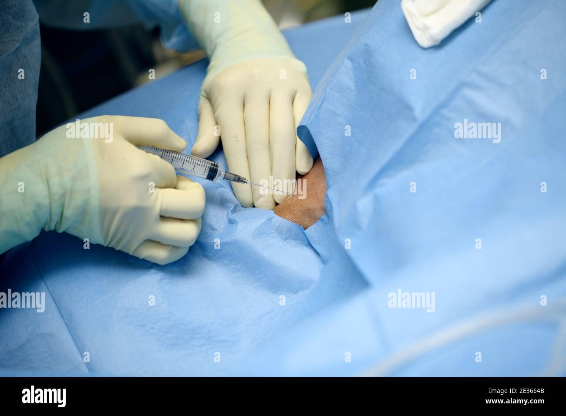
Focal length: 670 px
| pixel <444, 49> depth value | 497 millimetres |
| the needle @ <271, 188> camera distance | 559 millimetres |
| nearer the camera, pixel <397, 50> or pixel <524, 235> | pixel <524, 235> |
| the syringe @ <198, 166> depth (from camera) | 553 millimetres |
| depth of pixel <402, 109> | 493 millimetres |
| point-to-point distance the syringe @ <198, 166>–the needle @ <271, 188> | 63 millimetres |
